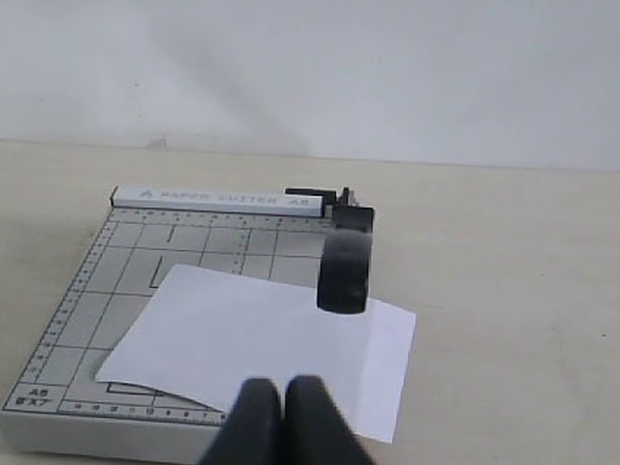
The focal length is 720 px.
The camera sees pixel [88, 97] at a depth of 69.1 centimeters.
Between pixel [183, 300] and pixel [334, 67], the one closer to the camera is pixel [183, 300].
The range from the camera to pixel [451, 345] is 49.5 centimeters.
